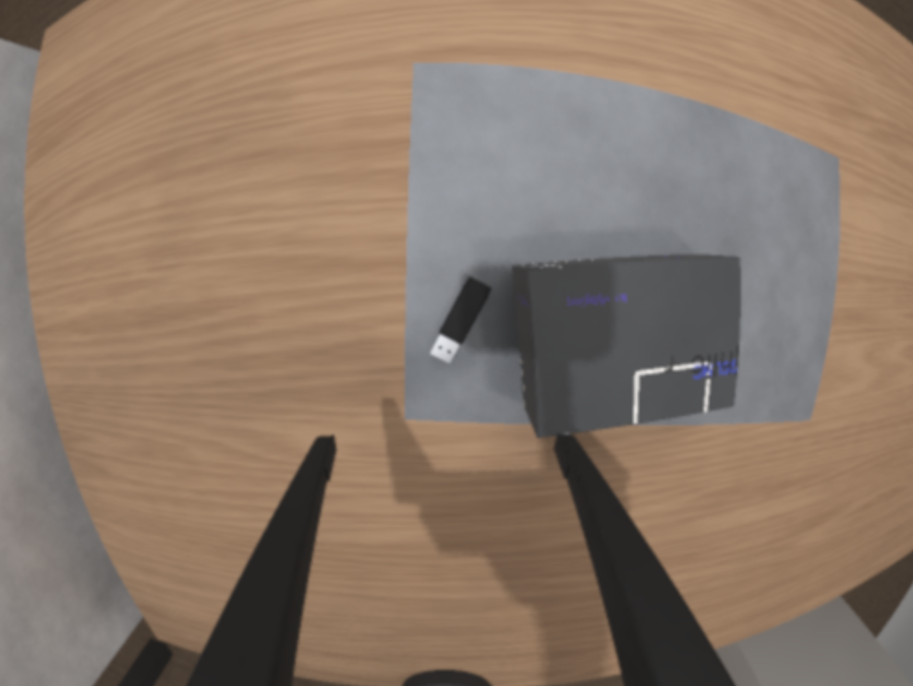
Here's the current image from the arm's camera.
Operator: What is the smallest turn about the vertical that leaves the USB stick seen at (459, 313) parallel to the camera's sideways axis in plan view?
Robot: Roughly 62°.
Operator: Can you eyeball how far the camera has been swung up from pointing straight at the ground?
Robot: Roughly 13°.
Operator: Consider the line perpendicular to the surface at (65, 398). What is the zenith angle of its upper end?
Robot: Roughly 0°.
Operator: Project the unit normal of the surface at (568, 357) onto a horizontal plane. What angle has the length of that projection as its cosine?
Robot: Roughly 90°.
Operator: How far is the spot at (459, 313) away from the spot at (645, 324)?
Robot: Roughly 0.094 m.
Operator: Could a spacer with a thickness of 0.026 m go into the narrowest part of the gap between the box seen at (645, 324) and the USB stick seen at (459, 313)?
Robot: No.
